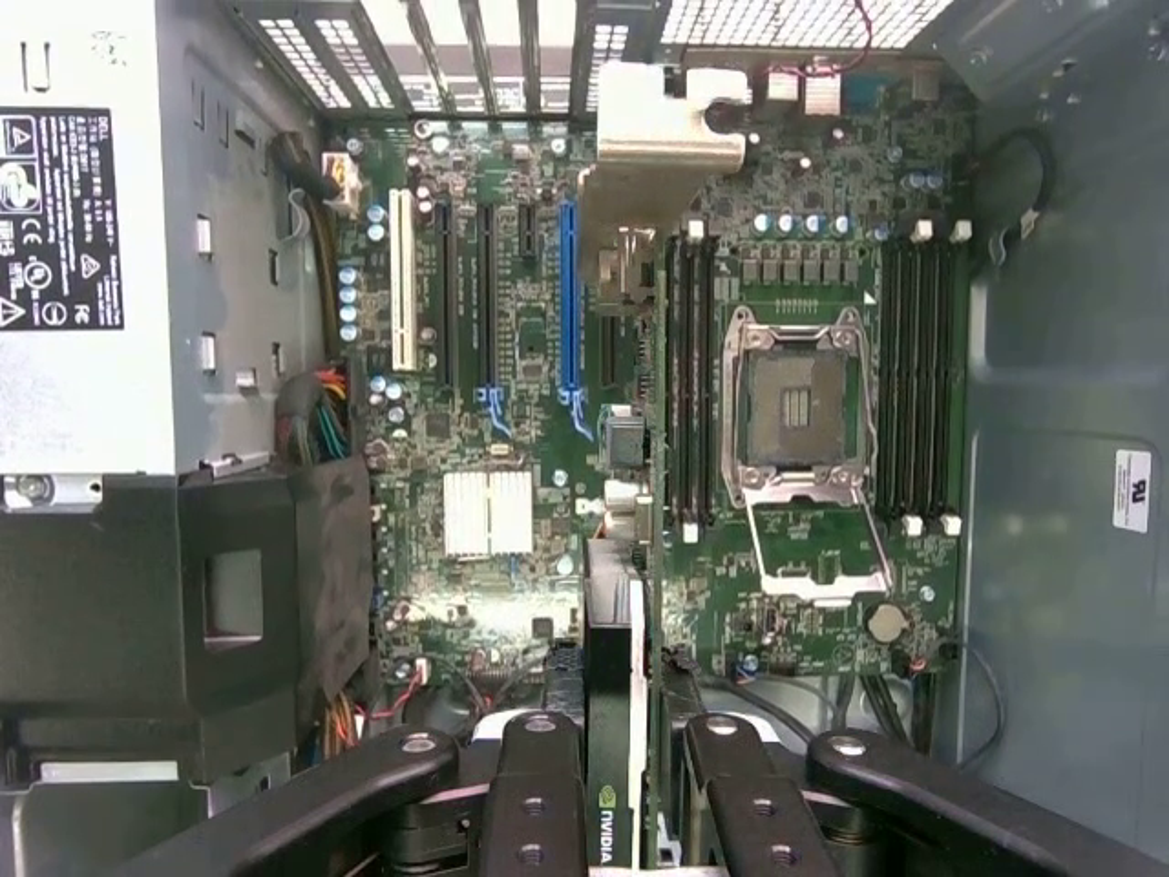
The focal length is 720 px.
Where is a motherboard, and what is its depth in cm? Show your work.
Location: (793, 346)
Endpoints: (352, 385), (962, 377)
Apparent span = sqrt((962 - 352)^2 + (385 - 377)^2) = 610 px
True span ≈ 31.2 cm
Distance = focal length * true span / apparent span = 720 * 31.2 / 610 = 36.8 cm
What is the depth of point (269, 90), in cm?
29.3
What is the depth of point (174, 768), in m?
0.234
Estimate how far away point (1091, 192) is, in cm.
29.0
